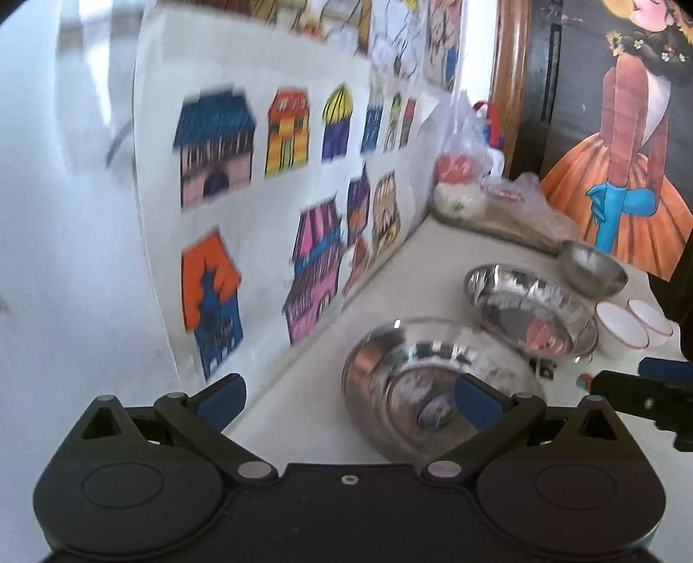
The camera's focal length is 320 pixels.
Estimate depth: the point at (x=216, y=64). Answer in cm. Answer: ~10.2 cm
What's the z-distance of the point at (x=339, y=124) from the camera? Answer in cm. Answer: ~20.6 cm
Which is the far one, the point at (x=228, y=42) or the point at (x=352, y=100)? Answer: the point at (x=352, y=100)
Tell me how far it is between the point at (x=427, y=209) and the point at (x=160, y=112). Answer in cm. Answer: ~52.5 cm
distance camera the point at (x=621, y=322)
Answer in cm. Answer: ~30.8 cm
